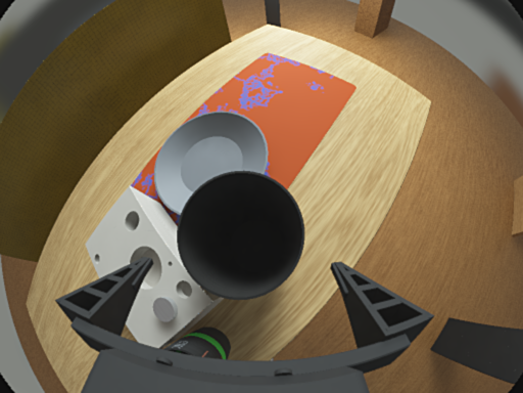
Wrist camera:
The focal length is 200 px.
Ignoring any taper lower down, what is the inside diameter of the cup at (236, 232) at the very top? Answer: 9.5 centimeters
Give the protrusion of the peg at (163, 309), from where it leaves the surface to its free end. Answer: 0.8 centimeters
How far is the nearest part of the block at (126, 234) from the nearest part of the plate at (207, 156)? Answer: 1.2 centimeters
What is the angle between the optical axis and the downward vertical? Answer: 20°
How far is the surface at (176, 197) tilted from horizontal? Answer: 32°
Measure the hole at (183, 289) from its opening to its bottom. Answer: 1.2 centimeters
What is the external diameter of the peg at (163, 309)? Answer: 2.7 centimeters
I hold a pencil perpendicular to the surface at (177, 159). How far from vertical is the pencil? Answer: 24°
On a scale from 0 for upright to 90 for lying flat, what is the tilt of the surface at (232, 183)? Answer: 3°
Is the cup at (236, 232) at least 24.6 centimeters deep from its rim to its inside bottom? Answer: no
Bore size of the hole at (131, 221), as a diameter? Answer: 2.6 centimeters
